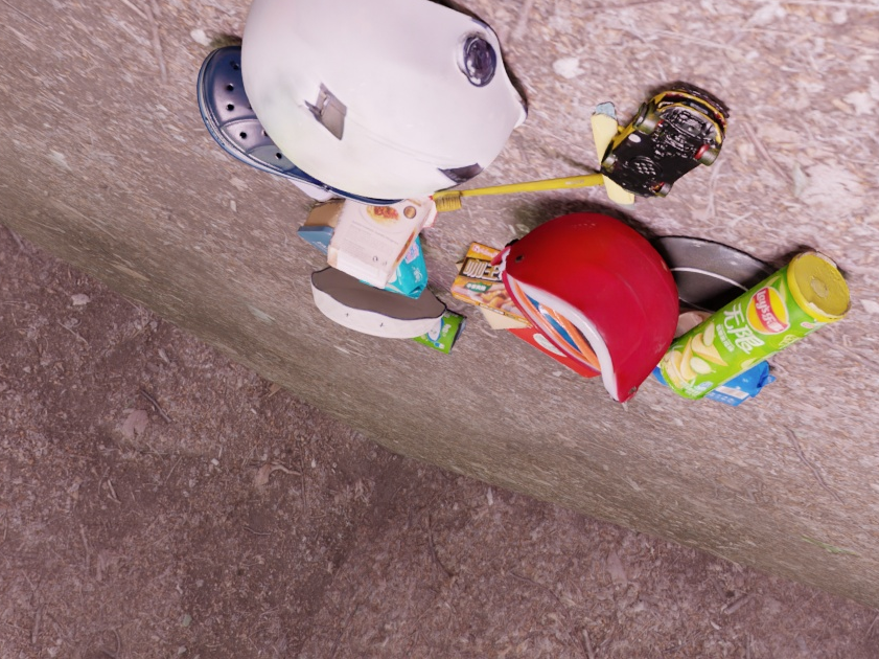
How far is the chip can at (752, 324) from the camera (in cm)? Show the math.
Edge pixels: (667, 386), (840, 271)
Physical size across the view ≈ 21.0 cm
Size in pixels = √((840 − 667)² + (386 − 271)²) = 208 px
Focal length ≈ 960 px
Depth = focal length × physical size / size in pixels = 960 × 21.0 / 208 = 96.9 cm
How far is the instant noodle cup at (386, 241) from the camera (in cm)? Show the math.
Edge pixels: (338, 219), (434, 219)
Physical size across the view ≈ 11.5 cm
Size in pixels = 434 − 338 = 96 px
Depth = focal length × physical size / size in pixels = 960 × 11.5 / 96 = 115.0 cm
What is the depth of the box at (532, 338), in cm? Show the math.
Edge pixels: (480, 309), (599, 373)
Physical size across the view ≈ 20.2 cm
Size in pixels = √((599 − 480)² + (373 − 309)²) = 135 px
Depth = focal length × physical size / size in pixels = 960 × 20.2 / 135 = 143.6 cm
